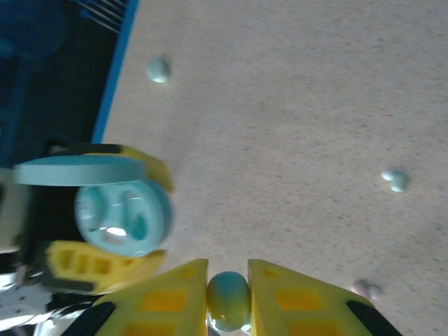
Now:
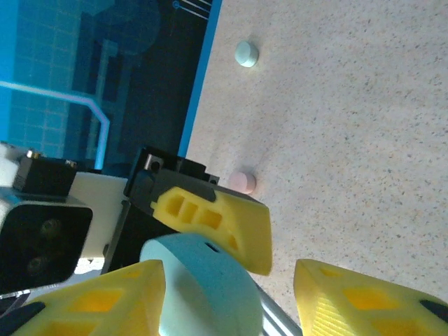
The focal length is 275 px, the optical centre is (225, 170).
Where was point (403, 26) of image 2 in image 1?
[285, 60]
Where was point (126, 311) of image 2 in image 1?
on the gripper
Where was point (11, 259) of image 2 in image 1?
moved
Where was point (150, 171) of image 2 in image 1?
moved
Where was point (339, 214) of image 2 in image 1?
[241, 216]
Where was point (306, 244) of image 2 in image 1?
[215, 247]
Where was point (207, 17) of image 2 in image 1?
[118, 30]
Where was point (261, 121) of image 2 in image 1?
[172, 134]
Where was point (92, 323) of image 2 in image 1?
on the gripper
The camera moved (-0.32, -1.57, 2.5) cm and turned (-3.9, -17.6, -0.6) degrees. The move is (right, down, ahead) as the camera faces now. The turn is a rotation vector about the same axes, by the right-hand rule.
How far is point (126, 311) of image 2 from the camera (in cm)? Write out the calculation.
Match in image 1: it moves with the camera, so can't triangulate
Depth by eye ≈ 6.1 cm
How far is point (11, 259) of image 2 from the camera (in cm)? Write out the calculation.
Match in image 1: it moved, so can't triangulate
Depth by eye ≈ 11.2 cm
